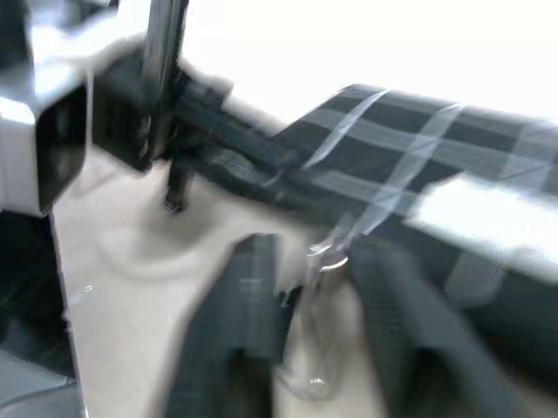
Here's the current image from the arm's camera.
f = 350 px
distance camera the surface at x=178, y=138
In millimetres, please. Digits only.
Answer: 158
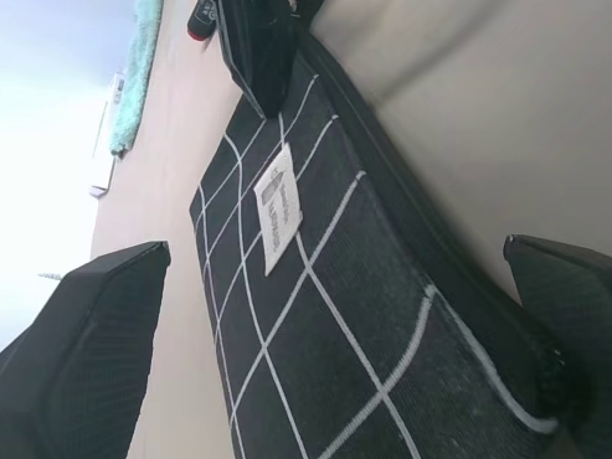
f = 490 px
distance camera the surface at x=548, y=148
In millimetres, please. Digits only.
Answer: 106
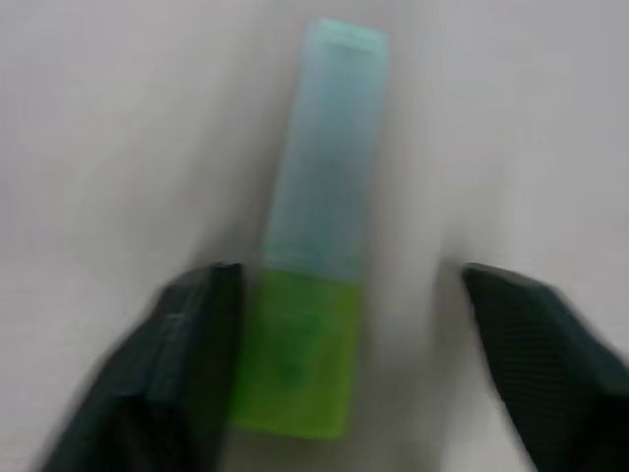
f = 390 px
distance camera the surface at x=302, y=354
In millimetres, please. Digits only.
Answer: 84
